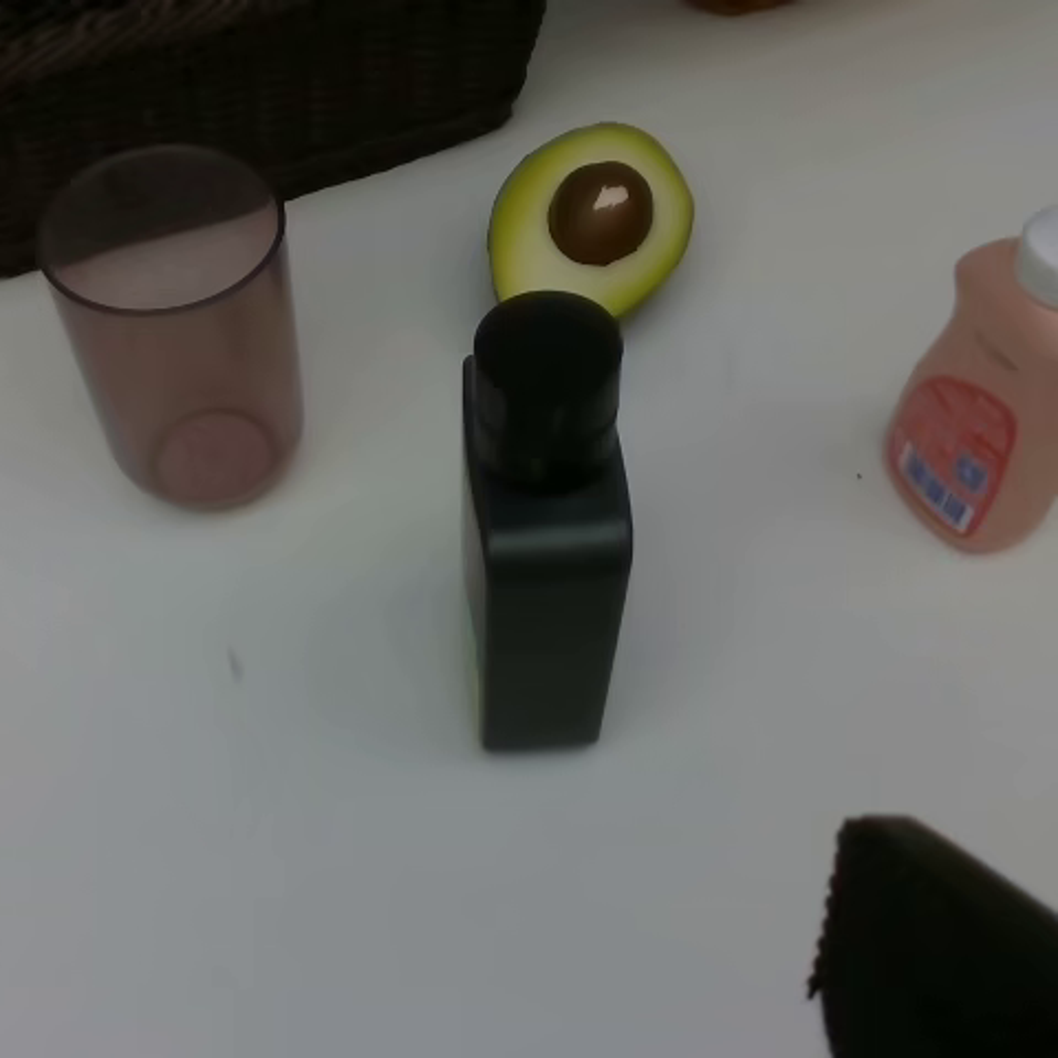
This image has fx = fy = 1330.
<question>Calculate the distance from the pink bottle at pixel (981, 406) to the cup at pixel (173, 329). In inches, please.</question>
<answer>9</answer>
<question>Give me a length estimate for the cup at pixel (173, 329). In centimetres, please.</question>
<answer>11</answer>
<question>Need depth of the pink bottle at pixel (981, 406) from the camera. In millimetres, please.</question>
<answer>377</answer>
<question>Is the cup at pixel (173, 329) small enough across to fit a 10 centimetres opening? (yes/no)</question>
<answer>Yes.</answer>
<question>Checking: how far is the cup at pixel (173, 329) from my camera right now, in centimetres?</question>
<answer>35</answer>
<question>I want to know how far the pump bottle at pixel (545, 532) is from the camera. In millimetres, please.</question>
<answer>294</answer>
